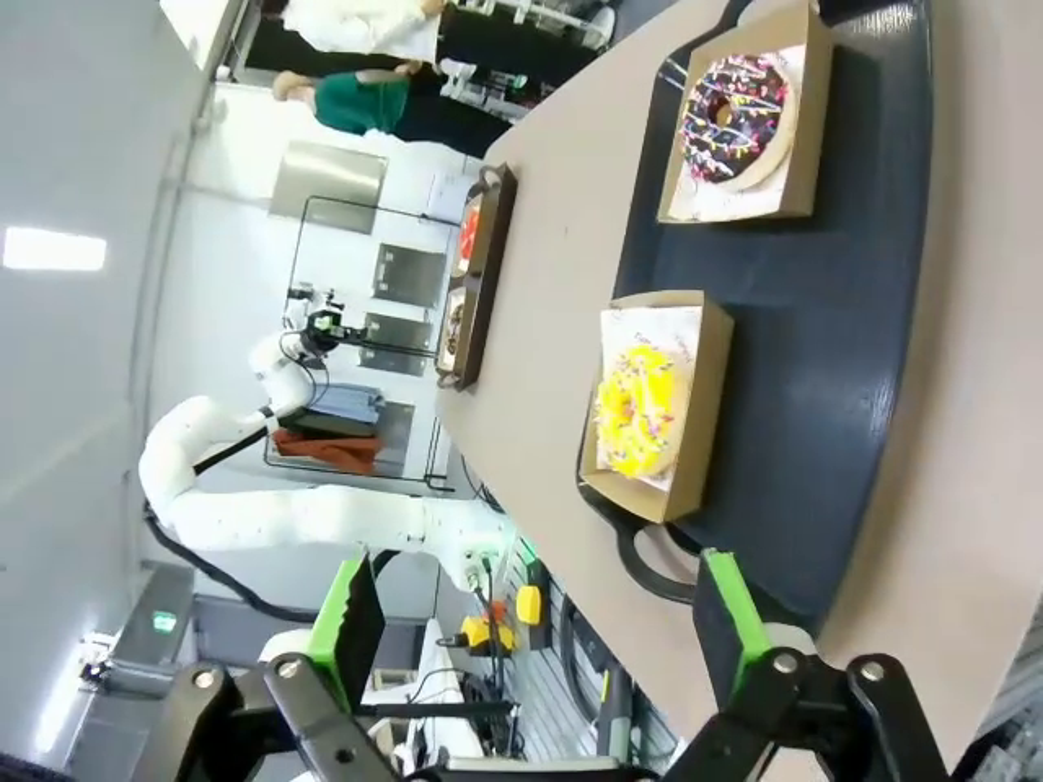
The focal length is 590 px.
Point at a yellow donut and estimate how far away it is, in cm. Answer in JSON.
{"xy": [642, 398], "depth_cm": 39.8}
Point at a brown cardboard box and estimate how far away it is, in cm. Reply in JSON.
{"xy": [657, 505], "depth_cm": 37.1}
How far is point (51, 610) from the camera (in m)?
2.378
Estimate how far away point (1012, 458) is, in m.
0.178
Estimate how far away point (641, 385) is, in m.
0.403
